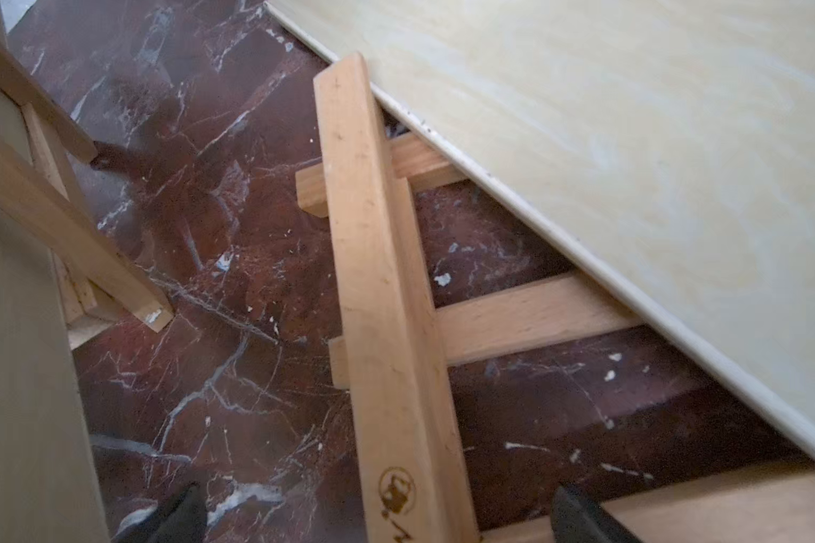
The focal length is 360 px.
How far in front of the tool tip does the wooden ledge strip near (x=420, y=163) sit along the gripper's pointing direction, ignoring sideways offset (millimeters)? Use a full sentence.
Measured along the approach axis, the fingertips are short of the wooden ledge strip near (x=420, y=163) by 96 millimeters.
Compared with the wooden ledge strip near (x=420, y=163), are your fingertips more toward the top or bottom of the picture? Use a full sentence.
The fingertips are nearer the bottom of the picture than the wooden ledge strip near (x=420, y=163).
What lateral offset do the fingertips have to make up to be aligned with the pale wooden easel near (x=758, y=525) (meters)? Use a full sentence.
Lining my fingers up with the pale wooden easel near (x=758, y=525) takes a sideways move of 0.094 meters to the right.
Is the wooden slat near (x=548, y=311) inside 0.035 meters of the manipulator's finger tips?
No.
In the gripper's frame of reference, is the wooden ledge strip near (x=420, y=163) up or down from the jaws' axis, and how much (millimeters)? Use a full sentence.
The TCP, moving up or down in the tool frame to center on the wooden ledge strip near (x=420, y=163), needs to go 67 millimeters up.
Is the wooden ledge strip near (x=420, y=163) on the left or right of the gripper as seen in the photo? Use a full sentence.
For alignment with the wooden ledge strip near (x=420, y=163), the direction of travel is right.
